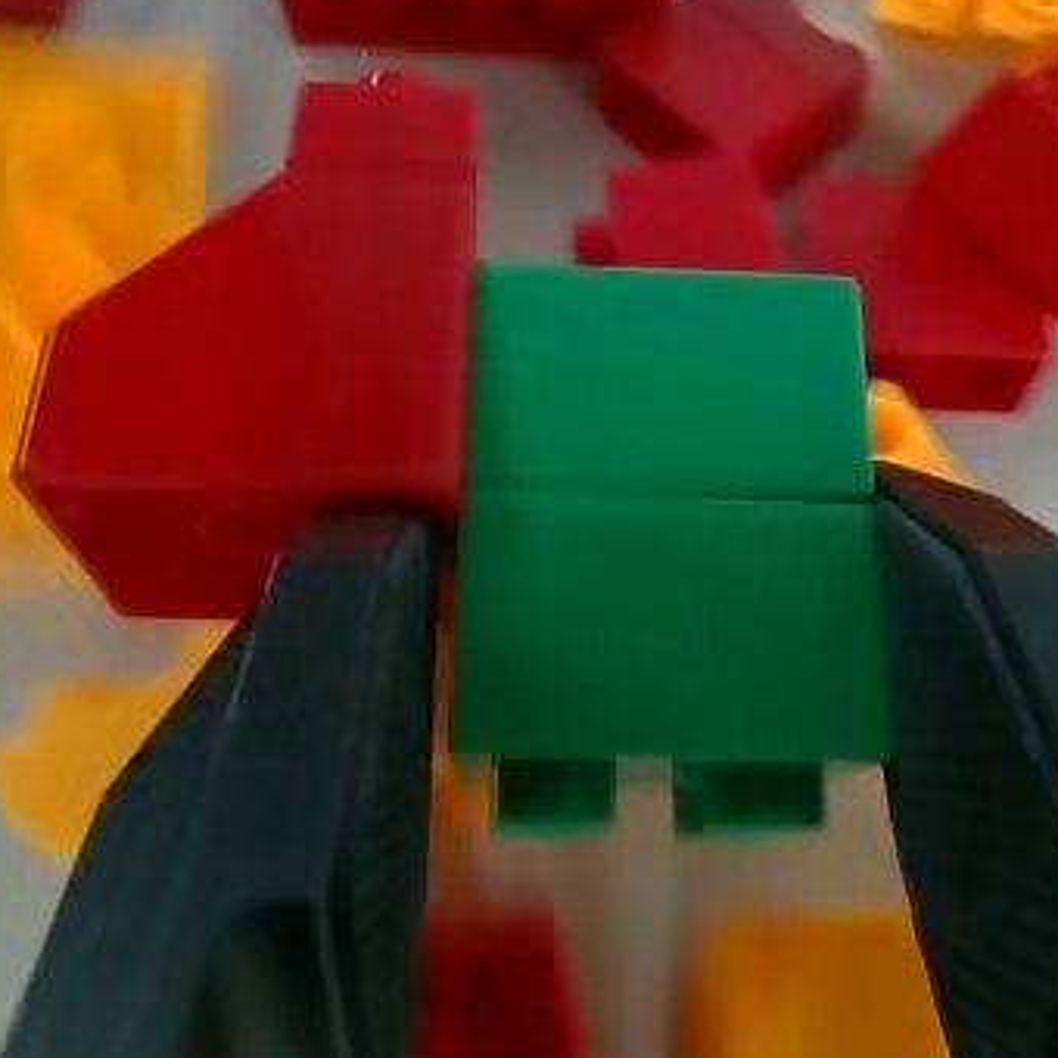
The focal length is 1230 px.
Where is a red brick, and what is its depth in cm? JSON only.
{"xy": [247, 406], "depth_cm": 9.1}
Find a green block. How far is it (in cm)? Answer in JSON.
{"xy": [670, 549], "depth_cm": 9.3}
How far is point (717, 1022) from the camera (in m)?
0.108
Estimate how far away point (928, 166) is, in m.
0.167
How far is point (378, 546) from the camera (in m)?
0.081
